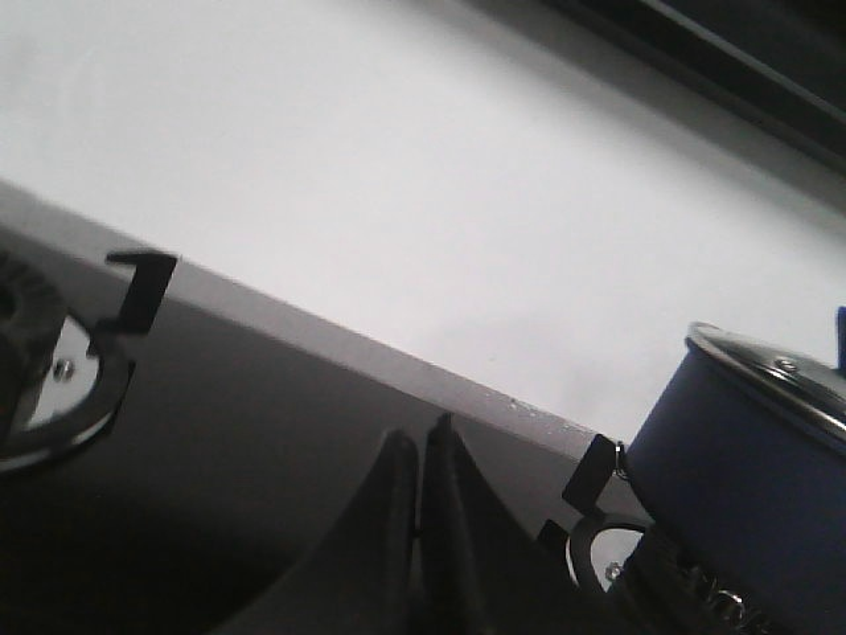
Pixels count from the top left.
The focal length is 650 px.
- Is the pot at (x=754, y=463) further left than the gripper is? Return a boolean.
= False
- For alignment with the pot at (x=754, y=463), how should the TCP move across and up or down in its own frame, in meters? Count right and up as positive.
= (0.149, -0.102)
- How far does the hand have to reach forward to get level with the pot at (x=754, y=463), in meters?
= 0.148
